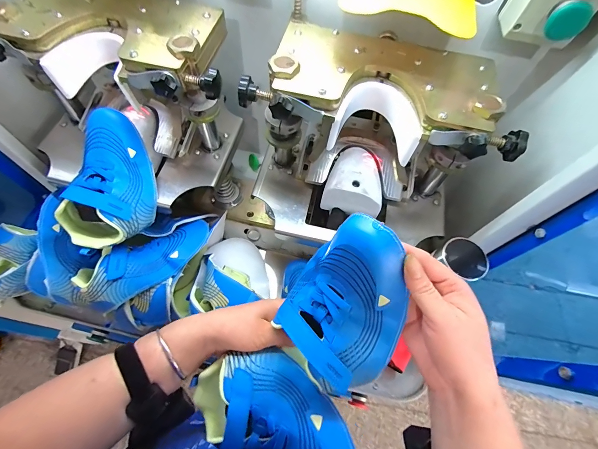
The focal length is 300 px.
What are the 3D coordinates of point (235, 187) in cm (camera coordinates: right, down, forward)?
(-14.0, -8.1, 66.1)

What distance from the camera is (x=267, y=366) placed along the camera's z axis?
1.117ft

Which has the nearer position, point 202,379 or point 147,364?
point 147,364

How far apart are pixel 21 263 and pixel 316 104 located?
0.540m

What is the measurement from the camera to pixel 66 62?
405 mm

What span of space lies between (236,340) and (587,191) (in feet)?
1.334

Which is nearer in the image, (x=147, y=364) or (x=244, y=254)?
(x=147, y=364)

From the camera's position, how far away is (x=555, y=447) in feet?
3.931

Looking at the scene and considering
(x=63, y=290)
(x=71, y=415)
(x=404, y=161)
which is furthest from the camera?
(x=63, y=290)

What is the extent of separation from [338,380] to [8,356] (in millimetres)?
1644

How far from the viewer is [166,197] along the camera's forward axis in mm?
478

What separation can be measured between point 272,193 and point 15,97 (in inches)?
17.04

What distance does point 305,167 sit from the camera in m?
0.497

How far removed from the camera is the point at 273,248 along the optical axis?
65.2 centimetres

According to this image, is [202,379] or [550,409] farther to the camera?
[550,409]

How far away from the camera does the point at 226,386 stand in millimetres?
325

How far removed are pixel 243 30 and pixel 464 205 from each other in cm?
51.3

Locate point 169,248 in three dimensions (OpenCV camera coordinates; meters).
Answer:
(-0.216, 0.040, 0.499)

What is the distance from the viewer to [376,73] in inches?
15.64

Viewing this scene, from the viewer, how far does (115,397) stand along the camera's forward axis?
30.2 cm

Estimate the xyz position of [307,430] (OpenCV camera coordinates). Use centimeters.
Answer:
(0.9, 21.0, 30.5)

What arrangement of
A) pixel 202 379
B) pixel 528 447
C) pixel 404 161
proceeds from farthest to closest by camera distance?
pixel 528 447 > pixel 404 161 > pixel 202 379

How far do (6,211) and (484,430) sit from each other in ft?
2.937
